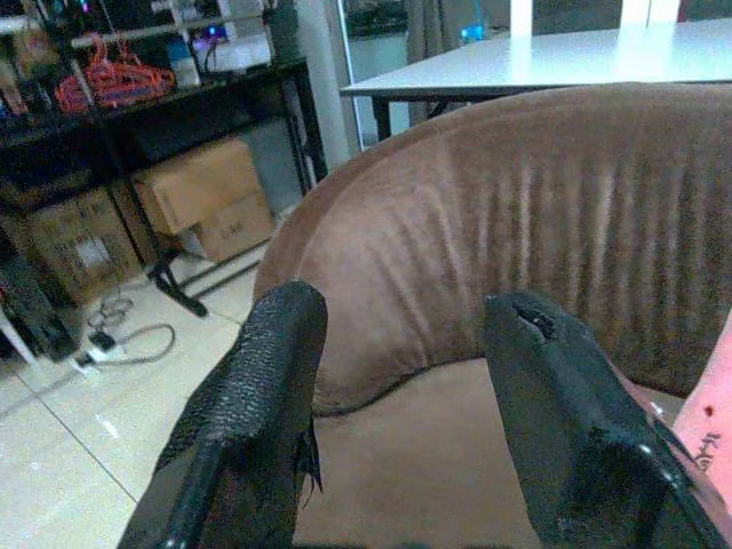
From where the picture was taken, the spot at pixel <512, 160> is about 67cm away.
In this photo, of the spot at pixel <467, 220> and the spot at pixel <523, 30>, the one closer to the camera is the spot at pixel <467, 220>.
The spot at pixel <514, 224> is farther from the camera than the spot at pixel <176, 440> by 61cm.
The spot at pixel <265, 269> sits 65cm from the camera.
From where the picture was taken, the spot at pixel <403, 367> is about 72cm away.
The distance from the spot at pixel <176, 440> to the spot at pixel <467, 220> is 66cm.
